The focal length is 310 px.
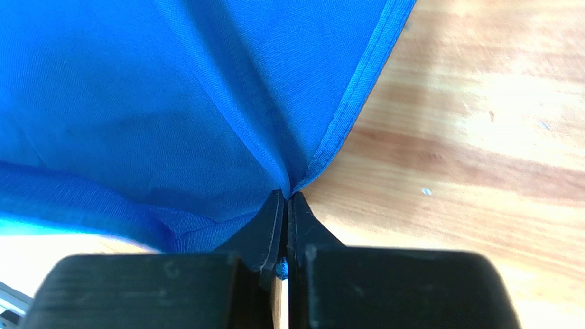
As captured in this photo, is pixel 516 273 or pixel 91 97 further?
pixel 91 97

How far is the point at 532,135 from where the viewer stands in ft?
0.350

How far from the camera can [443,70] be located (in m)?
0.108

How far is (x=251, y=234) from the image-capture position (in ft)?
0.302

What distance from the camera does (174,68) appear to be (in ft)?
0.466

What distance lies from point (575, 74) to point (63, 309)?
0.447ft

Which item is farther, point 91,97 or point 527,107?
point 91,97

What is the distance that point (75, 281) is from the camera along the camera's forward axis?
0.032 metres

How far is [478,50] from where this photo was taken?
10.2 centimetres

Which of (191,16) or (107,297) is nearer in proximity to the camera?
(107,297)

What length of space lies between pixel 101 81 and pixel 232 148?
7.9 cm

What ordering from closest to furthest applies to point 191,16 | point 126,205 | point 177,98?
point 191,16 < point 177,98 < point 126,205

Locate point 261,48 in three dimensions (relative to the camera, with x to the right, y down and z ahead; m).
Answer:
(-0.013, -0.048, 0.126)

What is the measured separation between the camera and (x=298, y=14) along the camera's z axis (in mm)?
116

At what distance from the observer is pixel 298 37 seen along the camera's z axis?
0.392 feet

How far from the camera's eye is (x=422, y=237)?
0.136m

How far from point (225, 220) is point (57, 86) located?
11.8cm

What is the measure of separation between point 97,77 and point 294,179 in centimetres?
11.5

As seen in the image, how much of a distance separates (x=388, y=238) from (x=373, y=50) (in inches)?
3.26

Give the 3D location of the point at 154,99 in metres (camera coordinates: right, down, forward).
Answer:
(-0.069, -0.033, 0.151)

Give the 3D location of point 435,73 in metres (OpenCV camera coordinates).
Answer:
(0.051, -0.032, 0.109)

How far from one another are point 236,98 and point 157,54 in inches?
1.82

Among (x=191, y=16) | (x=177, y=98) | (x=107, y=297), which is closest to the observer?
(x=107, y=297)
